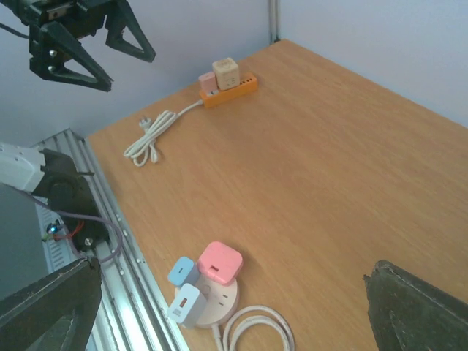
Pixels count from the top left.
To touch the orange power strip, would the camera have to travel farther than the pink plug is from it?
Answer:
yes
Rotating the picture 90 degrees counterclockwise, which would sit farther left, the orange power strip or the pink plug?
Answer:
the orange power strip
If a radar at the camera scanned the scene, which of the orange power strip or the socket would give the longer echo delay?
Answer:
the orange power strip
